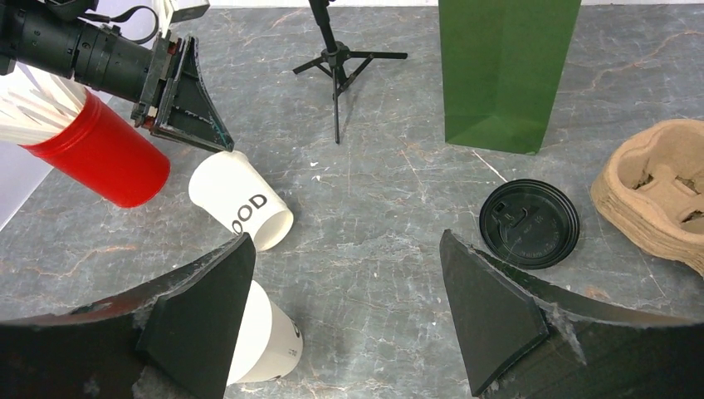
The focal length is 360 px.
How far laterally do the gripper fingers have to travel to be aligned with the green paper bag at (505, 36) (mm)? 139 millimetres right, more or less.
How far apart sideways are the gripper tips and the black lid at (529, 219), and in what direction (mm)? Looks like 186 millimetres right.
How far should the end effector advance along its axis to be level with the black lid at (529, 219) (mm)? About 136 millimetres along the axis.
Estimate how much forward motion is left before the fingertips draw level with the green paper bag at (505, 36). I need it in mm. 231 millimetres.
